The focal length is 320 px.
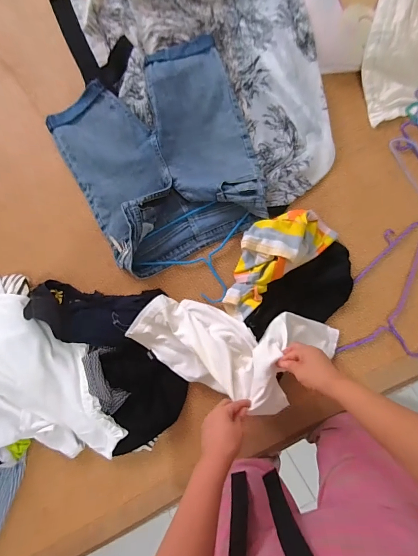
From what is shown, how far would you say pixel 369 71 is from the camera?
69.5 cm

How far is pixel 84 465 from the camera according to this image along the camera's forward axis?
74.3 centimetres

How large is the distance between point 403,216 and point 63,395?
0.856 meters

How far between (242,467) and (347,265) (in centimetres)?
49.3

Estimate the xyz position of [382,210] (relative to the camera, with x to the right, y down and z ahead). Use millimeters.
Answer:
(387, -150, 714)

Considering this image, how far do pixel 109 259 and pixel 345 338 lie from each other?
0.573 metres

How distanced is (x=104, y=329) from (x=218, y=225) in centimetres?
35.5

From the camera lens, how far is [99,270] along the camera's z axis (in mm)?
766

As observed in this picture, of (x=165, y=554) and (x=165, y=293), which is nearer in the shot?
(x=165, y=554)

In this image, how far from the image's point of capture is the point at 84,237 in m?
0.773

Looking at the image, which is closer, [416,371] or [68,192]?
[416,371]

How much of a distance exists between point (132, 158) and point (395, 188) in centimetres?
59.5

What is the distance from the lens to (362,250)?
71.8 centimetres

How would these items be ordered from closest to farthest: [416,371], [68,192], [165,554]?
[165,554] < [416,371] < [68,192]

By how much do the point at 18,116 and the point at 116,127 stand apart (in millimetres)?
266

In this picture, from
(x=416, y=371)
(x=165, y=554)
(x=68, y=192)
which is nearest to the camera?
(x=165, y=554)

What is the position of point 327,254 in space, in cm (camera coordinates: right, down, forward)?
(26.4, -5.1, 70.8)

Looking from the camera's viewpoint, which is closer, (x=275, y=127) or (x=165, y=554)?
(x=165, y=554)

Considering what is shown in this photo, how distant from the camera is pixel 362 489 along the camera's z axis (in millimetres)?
494

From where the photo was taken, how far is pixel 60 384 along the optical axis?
71.7 centimetres

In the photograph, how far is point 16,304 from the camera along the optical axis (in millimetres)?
714

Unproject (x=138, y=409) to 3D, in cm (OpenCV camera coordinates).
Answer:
(-16.0, 29.9, 72.4)

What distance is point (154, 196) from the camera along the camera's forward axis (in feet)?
2.366
